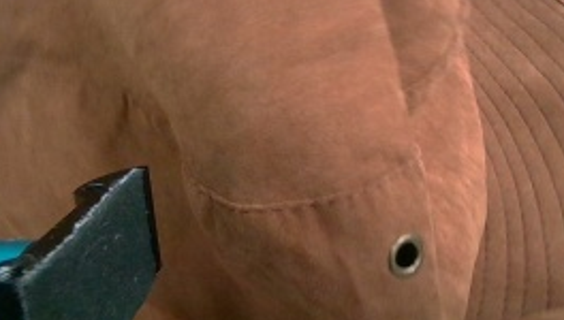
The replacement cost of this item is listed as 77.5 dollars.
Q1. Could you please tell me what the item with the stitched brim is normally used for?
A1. Wearing on the head

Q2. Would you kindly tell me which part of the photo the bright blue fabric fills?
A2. The fabric filling most of the photo is actually brownish-orange, not bright blue.

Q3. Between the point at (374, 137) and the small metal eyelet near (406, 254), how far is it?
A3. 2.3 cm

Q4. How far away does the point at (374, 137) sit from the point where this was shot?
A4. 8.4 cm

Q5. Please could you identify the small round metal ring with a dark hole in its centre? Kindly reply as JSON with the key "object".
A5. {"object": "eyelet"}

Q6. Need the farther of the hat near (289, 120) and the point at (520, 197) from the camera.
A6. the point at (520, 197)

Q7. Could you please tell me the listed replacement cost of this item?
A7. 77.5 dollars

